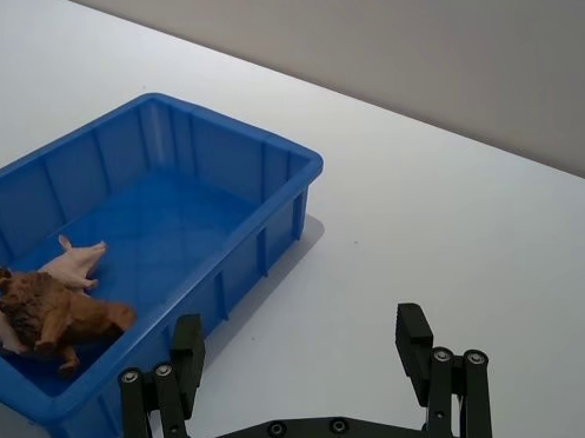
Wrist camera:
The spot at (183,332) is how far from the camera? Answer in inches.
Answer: Around 6.4 in.
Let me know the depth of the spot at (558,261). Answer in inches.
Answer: Around 14.8 in.
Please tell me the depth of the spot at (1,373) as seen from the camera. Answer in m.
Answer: Around 0.204 m.
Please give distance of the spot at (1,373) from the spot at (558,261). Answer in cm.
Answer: Around 38.5 cm.
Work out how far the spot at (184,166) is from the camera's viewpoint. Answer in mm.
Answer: Around 424 mm.
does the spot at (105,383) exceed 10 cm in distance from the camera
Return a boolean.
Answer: True
